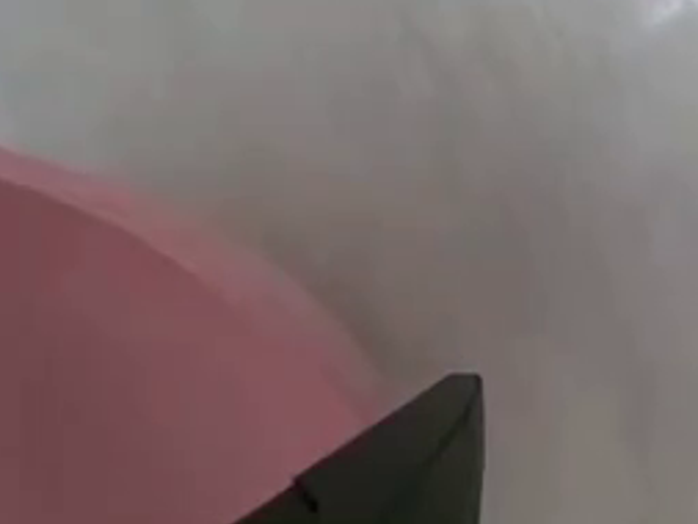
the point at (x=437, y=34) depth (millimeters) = 191
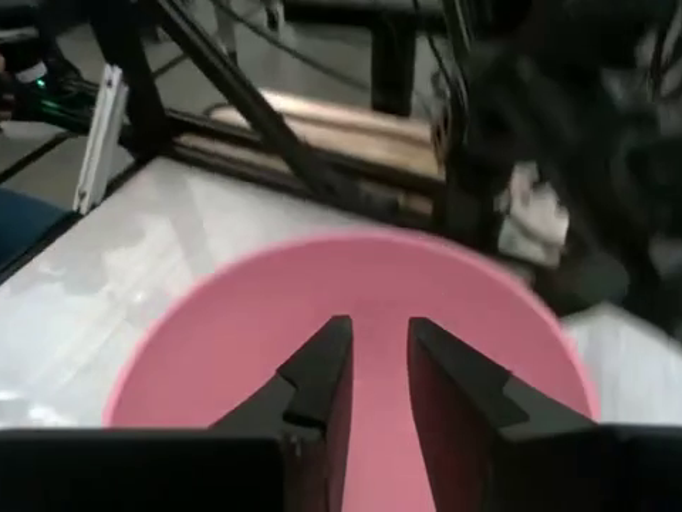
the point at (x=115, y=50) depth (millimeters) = 430
